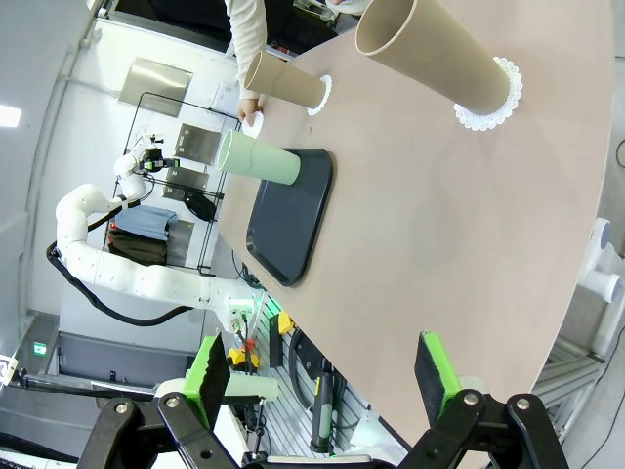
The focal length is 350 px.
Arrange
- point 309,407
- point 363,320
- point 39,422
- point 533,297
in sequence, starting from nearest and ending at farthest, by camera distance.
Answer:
1. point 533,297
2. point 363,320
3. point 309,407
4. point 39,422

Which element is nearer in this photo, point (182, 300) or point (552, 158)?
point (552, 158)

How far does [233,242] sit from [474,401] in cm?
98.3

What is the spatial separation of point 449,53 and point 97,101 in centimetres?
447.2

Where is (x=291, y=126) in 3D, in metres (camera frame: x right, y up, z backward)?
(-0.055, 0.285, -0.817)

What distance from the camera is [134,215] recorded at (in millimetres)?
3939

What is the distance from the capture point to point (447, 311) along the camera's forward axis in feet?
1.150

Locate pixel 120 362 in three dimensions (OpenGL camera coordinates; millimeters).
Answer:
(-2740, -1653, -4290)

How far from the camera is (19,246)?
9.318ft

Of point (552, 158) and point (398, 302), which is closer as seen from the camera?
point (552, 158)

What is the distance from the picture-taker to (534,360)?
25.4cm

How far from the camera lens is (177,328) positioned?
15.167 ft

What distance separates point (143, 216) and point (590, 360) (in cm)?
439.9

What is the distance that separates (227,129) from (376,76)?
13.427 ft

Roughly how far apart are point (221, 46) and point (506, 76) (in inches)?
180.91

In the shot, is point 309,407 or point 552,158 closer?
point 552,158

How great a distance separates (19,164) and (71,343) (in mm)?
2588

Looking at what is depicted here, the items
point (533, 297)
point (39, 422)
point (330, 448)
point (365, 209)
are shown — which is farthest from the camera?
point (39, 422)

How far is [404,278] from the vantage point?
416 millimetres

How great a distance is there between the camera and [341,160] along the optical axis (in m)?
0.593

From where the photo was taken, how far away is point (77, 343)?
3964 mm

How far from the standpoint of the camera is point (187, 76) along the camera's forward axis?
3.855 m

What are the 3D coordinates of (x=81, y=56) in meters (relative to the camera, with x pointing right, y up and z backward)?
(-2.817, 2.283, -3.168)
